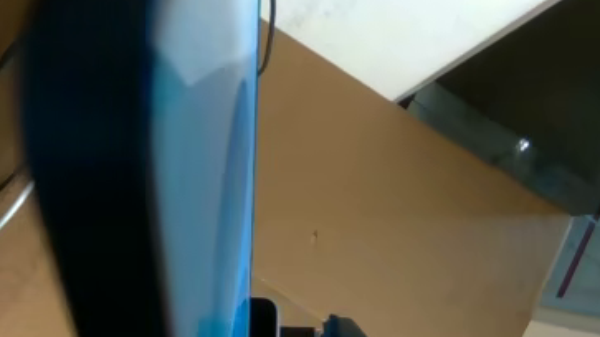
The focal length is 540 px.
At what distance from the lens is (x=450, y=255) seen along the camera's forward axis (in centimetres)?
102.6

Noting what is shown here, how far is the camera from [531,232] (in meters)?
1.061

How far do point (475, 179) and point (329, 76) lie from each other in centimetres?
33.9

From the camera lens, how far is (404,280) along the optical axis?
1004 mm

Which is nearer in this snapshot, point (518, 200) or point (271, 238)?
point (271, 238)

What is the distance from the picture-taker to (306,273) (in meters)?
0.965

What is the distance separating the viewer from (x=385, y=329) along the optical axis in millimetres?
986

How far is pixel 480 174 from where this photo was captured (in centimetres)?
105.3

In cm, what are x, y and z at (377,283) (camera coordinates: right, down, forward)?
(13.7, 20.7, 99.2)

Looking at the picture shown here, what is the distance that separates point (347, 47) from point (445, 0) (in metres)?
0.252

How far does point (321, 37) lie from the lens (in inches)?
37.34

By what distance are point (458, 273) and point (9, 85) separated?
0.865 metres

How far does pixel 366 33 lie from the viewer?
871 millimetres

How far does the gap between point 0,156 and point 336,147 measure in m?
0.650

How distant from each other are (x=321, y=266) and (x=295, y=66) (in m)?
0.367

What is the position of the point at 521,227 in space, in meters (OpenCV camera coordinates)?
(0.417, 0.110, 1.058)

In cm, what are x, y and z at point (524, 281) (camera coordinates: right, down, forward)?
(41.8, 21.2, 104.8)

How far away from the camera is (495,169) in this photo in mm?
1062

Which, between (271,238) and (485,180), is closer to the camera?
(271,238)

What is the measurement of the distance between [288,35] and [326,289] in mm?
469
